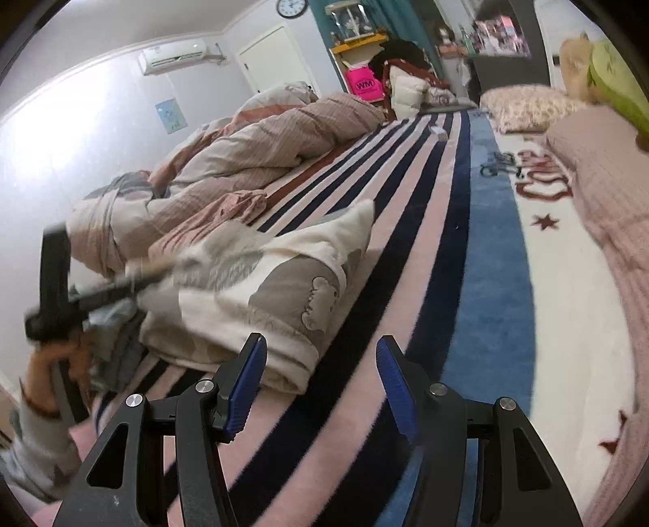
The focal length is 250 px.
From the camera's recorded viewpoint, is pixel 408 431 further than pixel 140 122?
No

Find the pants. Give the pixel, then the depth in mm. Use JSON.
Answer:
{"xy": [276, 292], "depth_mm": 172}

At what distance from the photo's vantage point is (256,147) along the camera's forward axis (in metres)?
0.660

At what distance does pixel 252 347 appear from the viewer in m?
0.101

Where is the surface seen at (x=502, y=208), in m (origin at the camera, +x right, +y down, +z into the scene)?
(0.231, -0.085, 0.242)

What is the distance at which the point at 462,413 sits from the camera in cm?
5.8

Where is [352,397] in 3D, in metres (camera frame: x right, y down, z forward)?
(0.024, 0.083, 0.156)

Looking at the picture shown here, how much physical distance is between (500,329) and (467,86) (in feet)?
6.075

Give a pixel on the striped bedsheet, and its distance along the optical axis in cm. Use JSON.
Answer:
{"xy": [405, 243], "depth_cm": 26.7}

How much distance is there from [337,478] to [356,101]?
1035 millimetres

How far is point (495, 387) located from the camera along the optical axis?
117 mm

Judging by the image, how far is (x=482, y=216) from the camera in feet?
0.813

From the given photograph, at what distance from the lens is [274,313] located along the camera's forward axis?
0.165 meters

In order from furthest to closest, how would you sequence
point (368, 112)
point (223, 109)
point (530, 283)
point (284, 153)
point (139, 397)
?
point (223, 109) > point (368, 112) > point (284, 153) > point (530, 283) > point (139, 397)

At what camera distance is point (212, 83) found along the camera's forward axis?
7.285 feet

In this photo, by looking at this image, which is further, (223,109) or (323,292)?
(223,109)

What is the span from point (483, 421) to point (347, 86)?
2837 mm

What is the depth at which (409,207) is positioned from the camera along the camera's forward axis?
0.327m
